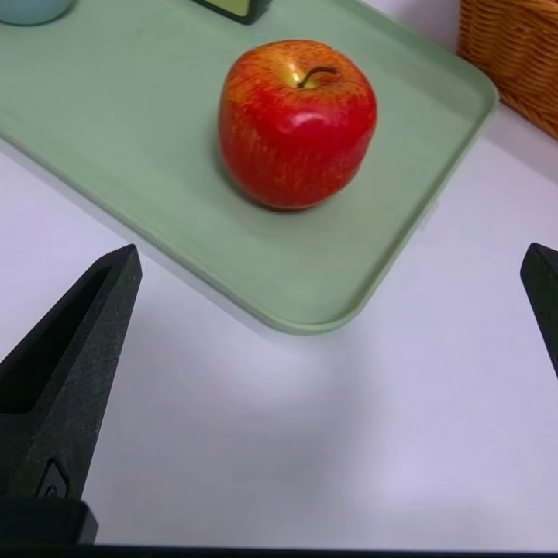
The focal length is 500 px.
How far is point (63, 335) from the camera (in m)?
0.091
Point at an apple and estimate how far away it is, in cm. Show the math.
Location: (297, 95)
Opposite edges: (297, 39), (297, 208)
Size in pixels = 208 - 39 = 169 px
Actual size ≈ 8.1 cm
Distance from the camera = focal length · actual size / size in pixels = 500 · 8.1 / 169 = 24.0 cm
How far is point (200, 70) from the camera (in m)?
0.320
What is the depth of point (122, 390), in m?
0.211
